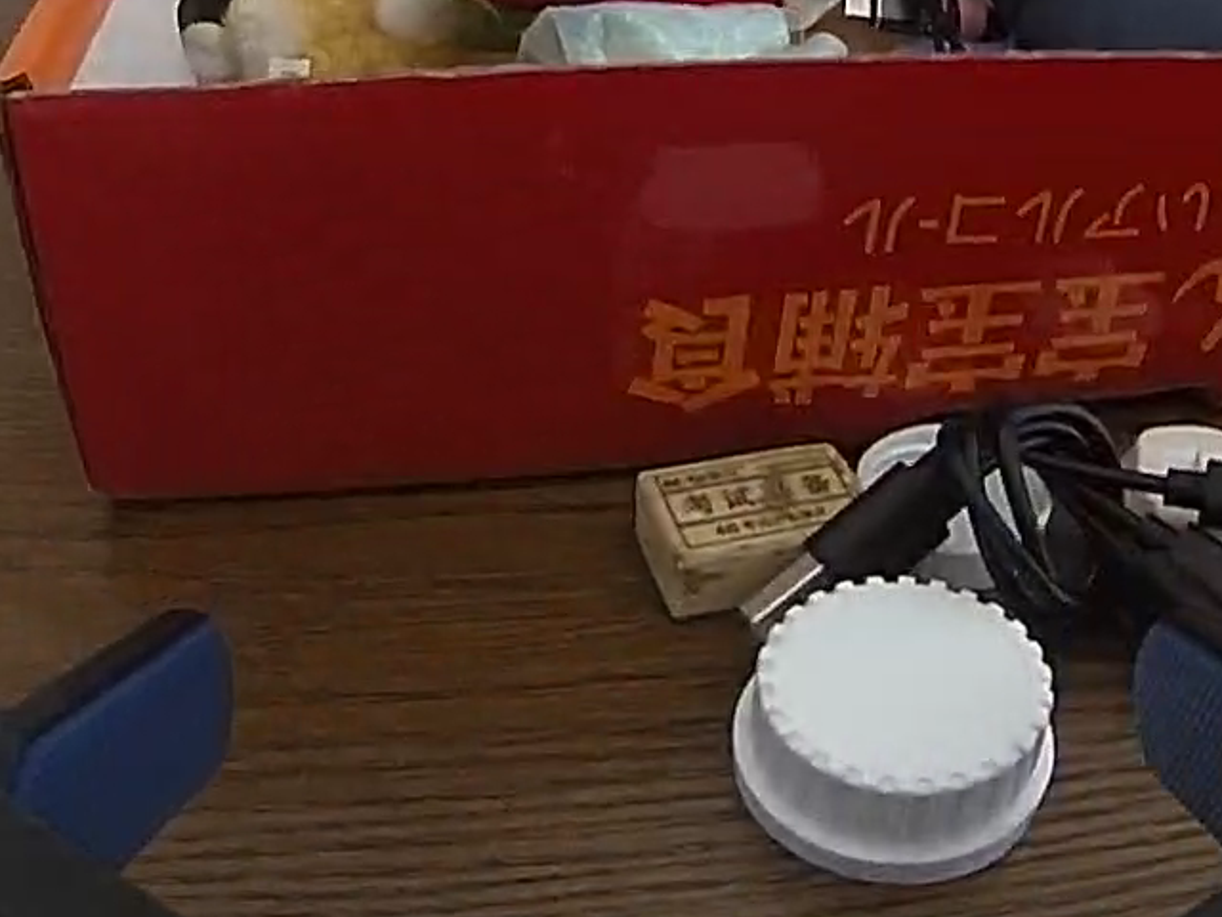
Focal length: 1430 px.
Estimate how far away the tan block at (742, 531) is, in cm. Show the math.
True size ≈ 2.7 cm
Edges: (641, 549), (831, 517)
Size in the image = √((831 - 641)² + (549 - 517)²) = 193 px
Depth = focal length × true size / size in the image = 1430 × 2.7 / 193 = 20.0 cm
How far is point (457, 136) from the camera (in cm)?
18.5
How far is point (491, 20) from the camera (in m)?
0.26
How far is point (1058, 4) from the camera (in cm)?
30.3
